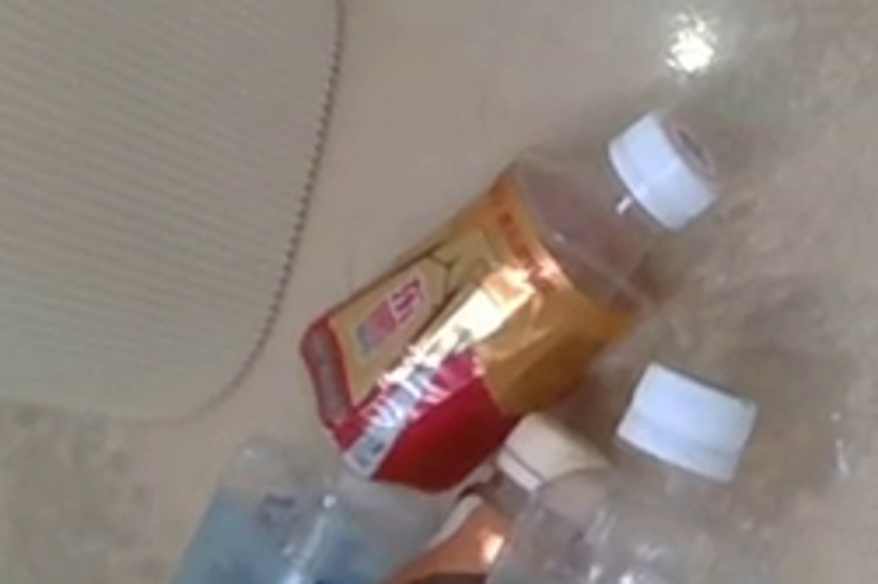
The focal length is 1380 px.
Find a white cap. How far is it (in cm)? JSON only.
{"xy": [683, 421], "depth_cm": 33.7}
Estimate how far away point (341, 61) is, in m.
0.530
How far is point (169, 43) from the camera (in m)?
0.465
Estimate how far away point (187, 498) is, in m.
0.526
